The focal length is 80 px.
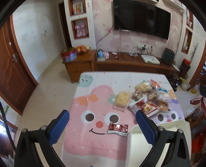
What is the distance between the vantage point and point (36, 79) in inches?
60.89

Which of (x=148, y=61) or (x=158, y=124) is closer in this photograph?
(x=158, y=124)

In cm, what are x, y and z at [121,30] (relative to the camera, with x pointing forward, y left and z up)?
(119.2, -33.2, 93.5)

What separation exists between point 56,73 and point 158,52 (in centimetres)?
238.6

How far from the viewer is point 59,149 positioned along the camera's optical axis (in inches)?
25.93

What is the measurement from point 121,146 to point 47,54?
2.570m

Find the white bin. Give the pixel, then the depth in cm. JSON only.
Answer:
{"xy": [130, 146], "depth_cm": 18.6}

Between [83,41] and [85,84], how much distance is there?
112.2cm

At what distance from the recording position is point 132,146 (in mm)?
235

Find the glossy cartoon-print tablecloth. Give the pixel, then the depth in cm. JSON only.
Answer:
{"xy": [88, 146], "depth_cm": 25.3}

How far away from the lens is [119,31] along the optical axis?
3.980 feet

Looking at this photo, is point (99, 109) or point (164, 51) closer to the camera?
point (99, 109)

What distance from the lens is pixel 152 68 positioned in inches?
47.49

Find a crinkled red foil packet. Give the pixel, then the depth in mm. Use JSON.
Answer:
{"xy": [118, 128], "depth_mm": 296}

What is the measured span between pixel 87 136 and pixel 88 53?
1.246 meters

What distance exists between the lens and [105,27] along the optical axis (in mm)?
1173

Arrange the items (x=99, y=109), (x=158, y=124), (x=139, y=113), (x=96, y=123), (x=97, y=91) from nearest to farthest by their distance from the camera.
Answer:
(x=139, y=113), (x=158, y=124), (x=96, y=123), (x=99, y=109), (x=97, y=91)

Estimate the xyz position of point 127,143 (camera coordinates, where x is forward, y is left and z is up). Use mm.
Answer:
(226, -93, -215)

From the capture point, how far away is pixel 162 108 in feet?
1.002

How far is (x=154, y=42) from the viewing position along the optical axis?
1221mm
